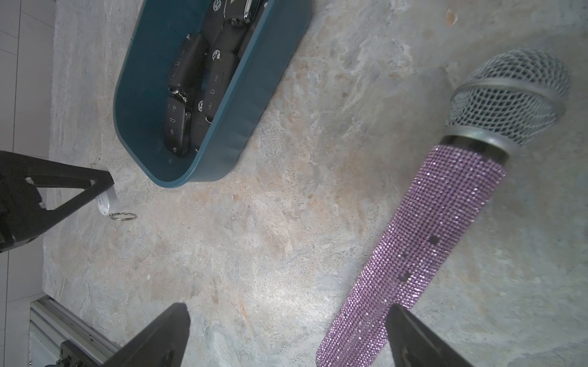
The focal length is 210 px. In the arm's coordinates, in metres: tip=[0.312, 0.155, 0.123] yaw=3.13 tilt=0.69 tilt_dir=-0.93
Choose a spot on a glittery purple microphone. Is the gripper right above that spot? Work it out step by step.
Glittery purple microphone: at (429, 238)
Where the gripper would land: (340, 257)
Offset right in the picture ≈ 0.065 m
Offset up in the picture ≈ 0.026 m
Picture right, in the arm's axes = (cos(yaw), sin(yaw)) = (cos(3.13), sin(3.13)) = (-1.000, 0.012)
Picture up, in the arm's axes = (-sin(yaw), cos(yaw)) = (-0.012, -1.000)
Move = offset right · picture right + offset up · picture up = 0.065 · (-1.000, 0.012) + 0.026 · (-0.012, -1.000) = (-0.065, -0.025) m
Goal = tip + move = (0.312, 0.155) + (-0.065, -0.025) = (0.247, 0.130) m
Distance to move = √((-0.065)² + (-0.025)²) = 0.070 m
Lined up (within 0.02 m)? 0.070 ≥ 0.02, so no
